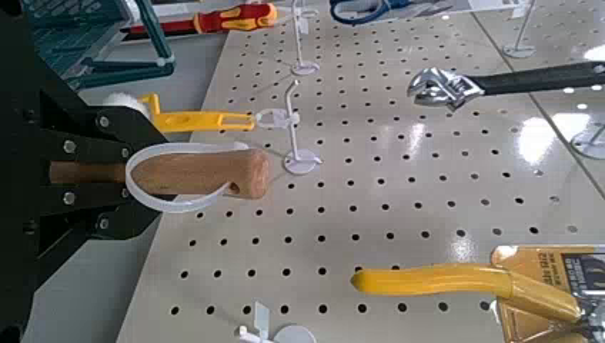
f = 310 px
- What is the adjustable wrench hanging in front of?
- A beige pegboard
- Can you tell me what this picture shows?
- A black gripper holds a wooden handle with a white loop around it, in front of a pegboard display of hand tools.
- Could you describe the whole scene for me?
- A beige pegboard with rows of dark holes and white hooks fills most of the view, with an adjustable wrench and a yellow-handled tool on the right. On the left, a black gripper is around a wooden handle, near a yellow plastic handle. A green wire basket and a red and yellow handled tool are at the top left.
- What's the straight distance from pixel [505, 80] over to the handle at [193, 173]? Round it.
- 24 centimetres.
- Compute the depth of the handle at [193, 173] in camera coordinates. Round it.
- 11 centimetres.
